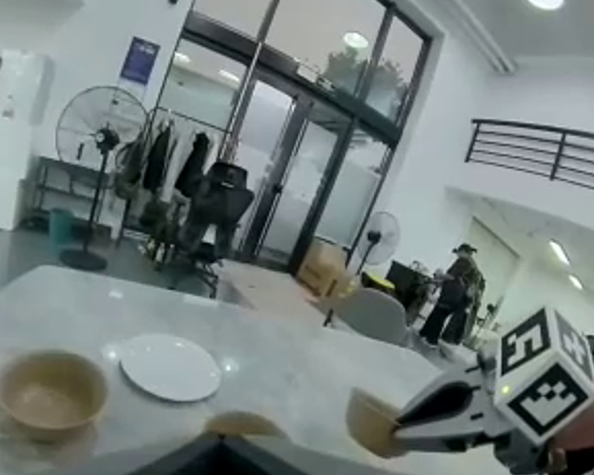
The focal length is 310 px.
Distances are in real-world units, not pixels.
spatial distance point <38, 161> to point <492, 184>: 604 cm
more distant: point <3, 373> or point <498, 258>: point <498, 258>
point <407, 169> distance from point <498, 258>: 363 cm
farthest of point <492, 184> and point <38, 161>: point <492, 184>
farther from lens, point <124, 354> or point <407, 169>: point <407, 169>
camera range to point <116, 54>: 265 cm
